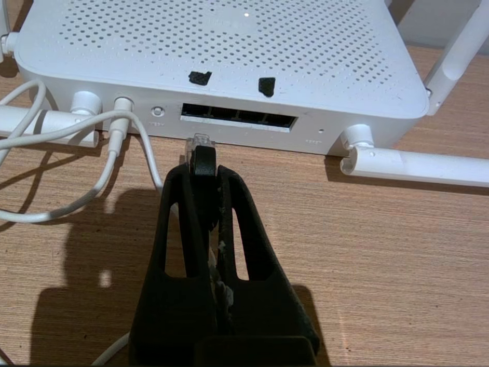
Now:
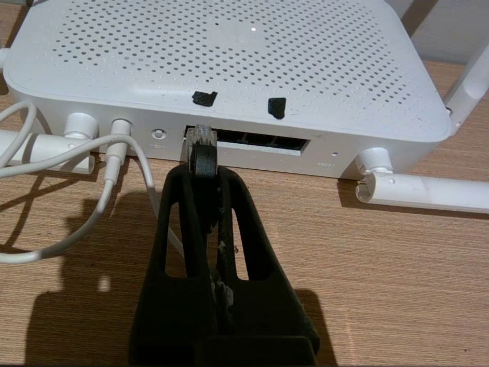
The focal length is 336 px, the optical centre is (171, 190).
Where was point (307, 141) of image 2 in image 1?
[295, 118]
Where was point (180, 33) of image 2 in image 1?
[177, 18]
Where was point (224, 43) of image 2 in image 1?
[219, 27]
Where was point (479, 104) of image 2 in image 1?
[459, 86]
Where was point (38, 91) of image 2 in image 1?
[46, 71]
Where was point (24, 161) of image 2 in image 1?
[35, 133]
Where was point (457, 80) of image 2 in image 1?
[436, 63]
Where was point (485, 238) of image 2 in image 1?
[459, 209]
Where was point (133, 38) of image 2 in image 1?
[134, 23]
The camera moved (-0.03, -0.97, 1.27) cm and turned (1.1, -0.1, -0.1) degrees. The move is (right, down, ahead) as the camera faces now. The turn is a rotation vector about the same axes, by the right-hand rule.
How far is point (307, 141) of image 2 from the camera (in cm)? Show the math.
Match in image 1: (295, 118)
Lens distortion: small
Without the rotation = (295, 118) rotated by (-1.1, 0.1, 0.1) degrees = (295, 125)
Parallax in y = 125 - 141 = -16 px
Pixels from centre = 125 - 190 = -65 px
Depth = (focal length * move down - pixels from centre * move ahead) / parallax = (336 * (-0.97) - (-65) * 1.27) / (-16) = (-325.92 - (-82.55)) / (-16) = -243.37 / (-16) = 15.2 cm
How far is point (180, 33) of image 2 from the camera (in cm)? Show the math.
Match in image 1: (177, 18)
Lens distortion: small
Without the rotation = (177, 18) rotated by (-1.1, 0.1, 0.1) degrees = (178, 26)
Parallax in y = 26 - 33 = -7 px, too small to triangulate
Depth by eye: about 15.8 cm
